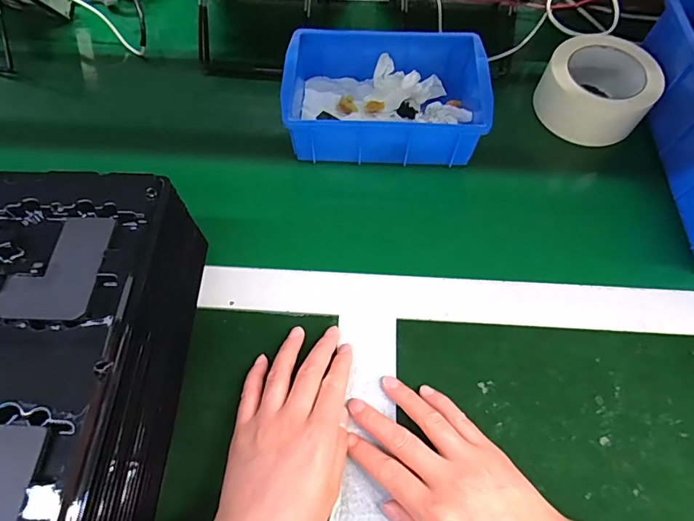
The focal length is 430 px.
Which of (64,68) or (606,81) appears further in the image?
(64,68)

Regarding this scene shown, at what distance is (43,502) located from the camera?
227 millimetres

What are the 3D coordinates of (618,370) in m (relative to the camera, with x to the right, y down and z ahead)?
(0.226, 0.092, 0.360)

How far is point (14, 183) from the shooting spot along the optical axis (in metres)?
0.310

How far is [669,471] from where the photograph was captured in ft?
1.074

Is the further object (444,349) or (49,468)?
(444,349)

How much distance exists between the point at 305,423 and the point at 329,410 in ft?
0.068

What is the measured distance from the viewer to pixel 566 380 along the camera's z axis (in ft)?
1.173

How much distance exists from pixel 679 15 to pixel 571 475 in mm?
442

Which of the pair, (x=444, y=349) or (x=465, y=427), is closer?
(x=465, y=427)

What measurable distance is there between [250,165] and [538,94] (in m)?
0.323

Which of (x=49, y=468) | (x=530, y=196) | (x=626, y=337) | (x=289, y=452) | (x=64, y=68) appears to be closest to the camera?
(x=49, y=468)

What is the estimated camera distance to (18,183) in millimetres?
309

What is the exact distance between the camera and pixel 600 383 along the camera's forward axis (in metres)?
0.357

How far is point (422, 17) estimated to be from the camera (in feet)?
1.943

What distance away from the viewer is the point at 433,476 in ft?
0.976

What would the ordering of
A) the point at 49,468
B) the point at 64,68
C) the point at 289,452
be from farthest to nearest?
the point at 64,68 → the point at 289,452 → the point at 49,468

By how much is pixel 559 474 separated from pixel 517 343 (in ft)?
0.333

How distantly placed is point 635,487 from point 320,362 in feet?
0.833

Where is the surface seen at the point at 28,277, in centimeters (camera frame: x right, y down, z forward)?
(-21.0, 1.1, 28.5)

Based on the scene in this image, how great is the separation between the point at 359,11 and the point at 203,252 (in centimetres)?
40.0

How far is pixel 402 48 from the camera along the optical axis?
0.471m

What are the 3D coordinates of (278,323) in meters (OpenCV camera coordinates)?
(-0.061, 0.056, 0.385)
